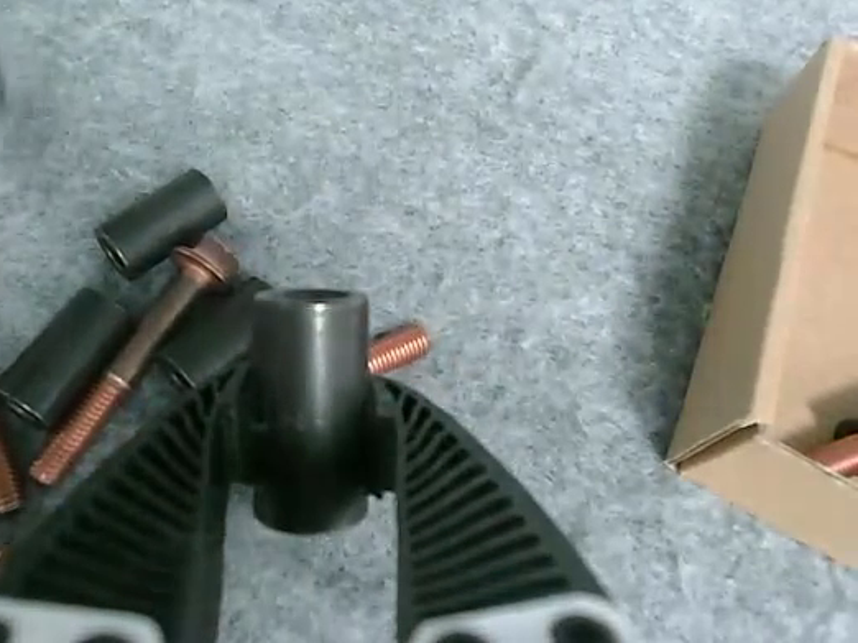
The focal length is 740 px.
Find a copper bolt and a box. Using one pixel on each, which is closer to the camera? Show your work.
Copper bolt: pixel (206, 263), depth ~ 19.7 cm
Box: pixel (776, 370), depth ~ 17.2 cm
Compare the depths: 17.2 < 19.7
Closer: box
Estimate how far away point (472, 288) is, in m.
0.219
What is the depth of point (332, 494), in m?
0.111
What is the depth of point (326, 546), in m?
0.177
